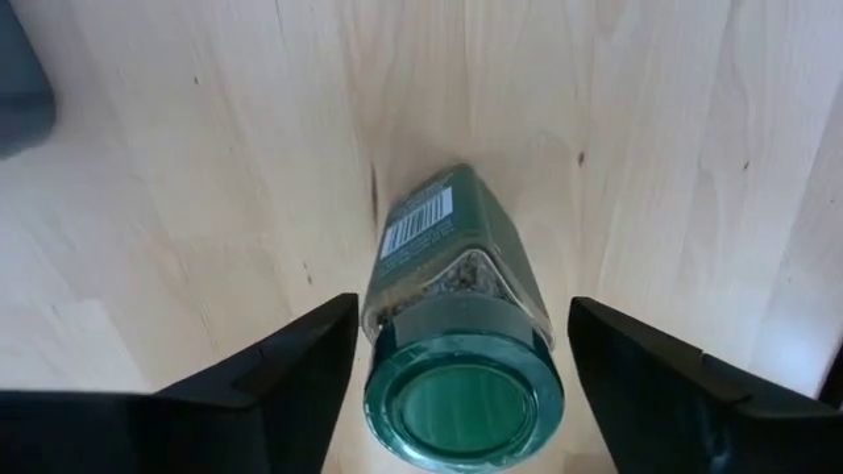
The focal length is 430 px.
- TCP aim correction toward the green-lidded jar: 0.2cm left, then 0.3cm down
